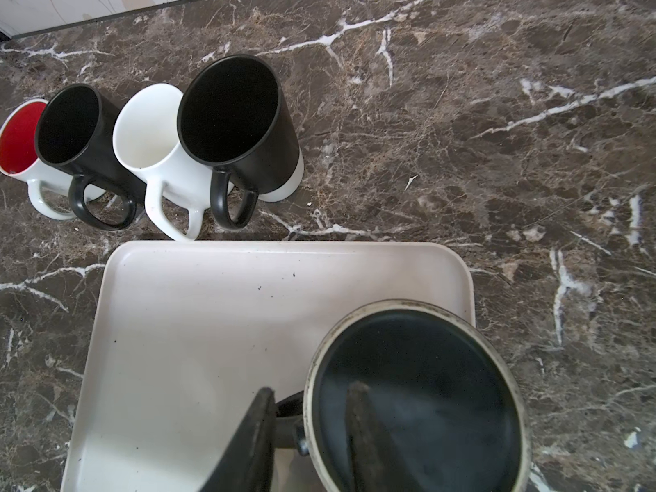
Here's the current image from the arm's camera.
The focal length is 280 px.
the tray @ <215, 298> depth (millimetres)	283
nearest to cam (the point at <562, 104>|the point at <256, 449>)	point at <256, 449>
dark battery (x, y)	not visible
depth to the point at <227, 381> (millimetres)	263
